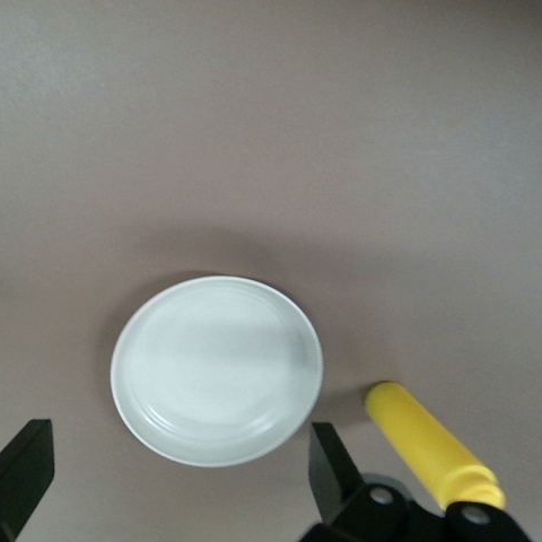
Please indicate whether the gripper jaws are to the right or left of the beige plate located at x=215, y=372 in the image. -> left
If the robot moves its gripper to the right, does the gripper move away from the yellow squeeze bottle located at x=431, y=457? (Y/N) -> N
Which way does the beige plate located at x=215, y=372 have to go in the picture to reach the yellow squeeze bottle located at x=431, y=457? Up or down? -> down
